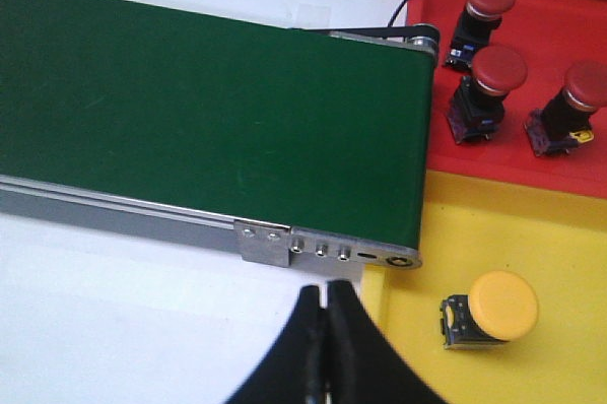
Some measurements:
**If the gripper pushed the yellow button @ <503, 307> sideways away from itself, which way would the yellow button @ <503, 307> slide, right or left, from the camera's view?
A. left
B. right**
B

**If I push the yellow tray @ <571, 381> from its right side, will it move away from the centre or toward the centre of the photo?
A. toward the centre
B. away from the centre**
A

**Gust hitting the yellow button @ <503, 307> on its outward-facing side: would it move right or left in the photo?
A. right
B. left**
B

